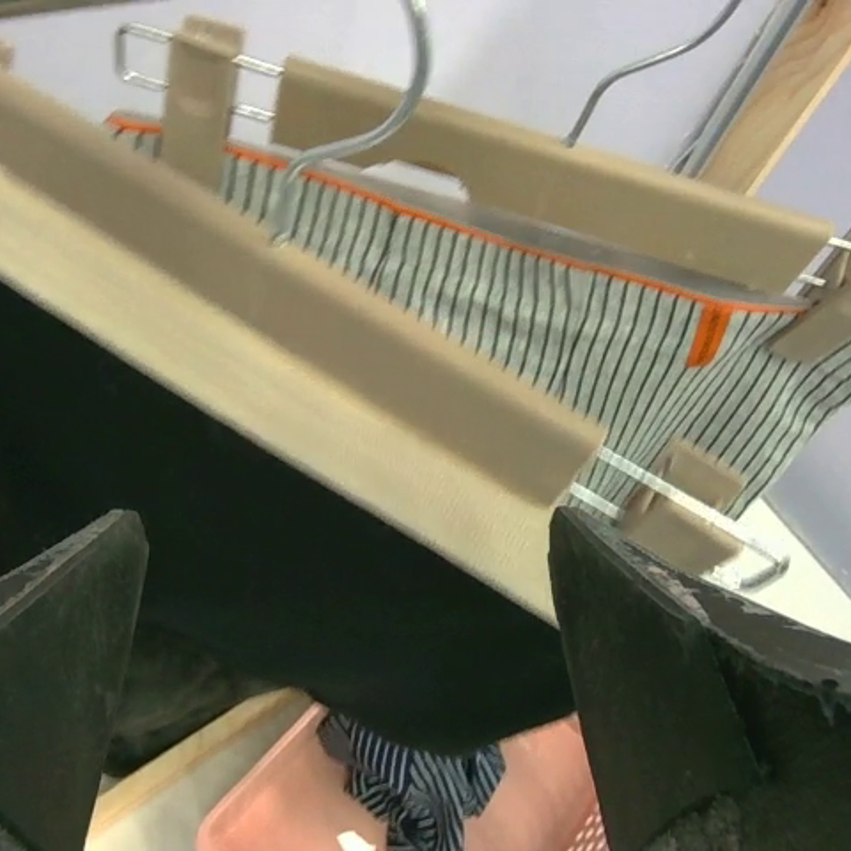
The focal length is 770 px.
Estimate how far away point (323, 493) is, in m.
0.24
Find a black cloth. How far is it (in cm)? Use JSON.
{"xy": [320, 601], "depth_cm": 28.3}
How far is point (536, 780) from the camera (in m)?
0.60
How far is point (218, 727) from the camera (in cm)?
53.8
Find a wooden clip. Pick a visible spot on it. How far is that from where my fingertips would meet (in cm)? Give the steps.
Where the fingertips would meet: at (346, 524), depth ≈ 14.9 cm
Wooden clip: at (210, 39), depth ≈ 23.0 cm
Ahead = object depth − fingertip depth = 23.0 − 14.9 = 8.1 cm
Right of the fingertips ≈ -4.2 cm
Down from the fingertips ≈ -13.6 cm
Distance = √(ahead² + right² + down²) = √(8.1² + (-4.2)² + (-13.6)²) = 16.4 cm
